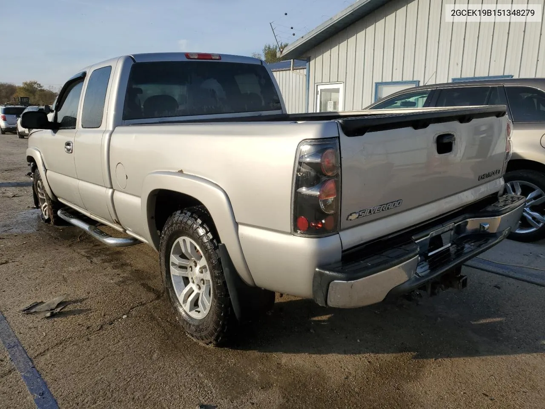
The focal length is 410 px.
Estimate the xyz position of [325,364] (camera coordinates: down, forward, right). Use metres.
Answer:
(1.04, 2.67, 0.34)

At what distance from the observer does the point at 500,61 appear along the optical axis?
8586 mm

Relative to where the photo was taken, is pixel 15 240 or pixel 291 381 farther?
pixel 15 240

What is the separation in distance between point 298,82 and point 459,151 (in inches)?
535

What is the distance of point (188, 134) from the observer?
104 inches

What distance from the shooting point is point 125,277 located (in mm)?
4078

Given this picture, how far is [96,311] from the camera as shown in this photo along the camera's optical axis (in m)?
3.40

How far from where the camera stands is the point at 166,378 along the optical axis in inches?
100

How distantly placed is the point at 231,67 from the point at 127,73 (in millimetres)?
1084

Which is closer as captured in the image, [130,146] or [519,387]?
[519,387]

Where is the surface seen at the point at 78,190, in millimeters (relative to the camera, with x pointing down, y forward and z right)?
(-145, 4191, -1965)

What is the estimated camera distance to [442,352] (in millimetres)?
2789

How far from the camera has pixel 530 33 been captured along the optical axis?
818cm

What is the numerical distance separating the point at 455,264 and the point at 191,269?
176 cm

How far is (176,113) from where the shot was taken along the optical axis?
12.5ft

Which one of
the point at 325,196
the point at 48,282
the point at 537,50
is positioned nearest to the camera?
the point at 325,196

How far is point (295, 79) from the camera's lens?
51.4ft

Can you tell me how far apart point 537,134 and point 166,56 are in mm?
4038

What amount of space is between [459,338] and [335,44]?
9745 millimetres

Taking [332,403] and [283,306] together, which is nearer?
[332,403]

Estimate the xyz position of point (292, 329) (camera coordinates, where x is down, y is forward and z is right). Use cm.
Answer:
(93, 308, 15)

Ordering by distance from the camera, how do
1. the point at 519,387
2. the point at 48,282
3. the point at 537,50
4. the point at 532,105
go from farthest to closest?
the point at 537,50, the point at 532,105, the point at 48,282, the point at 519,387

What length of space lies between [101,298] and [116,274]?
538 millimetres
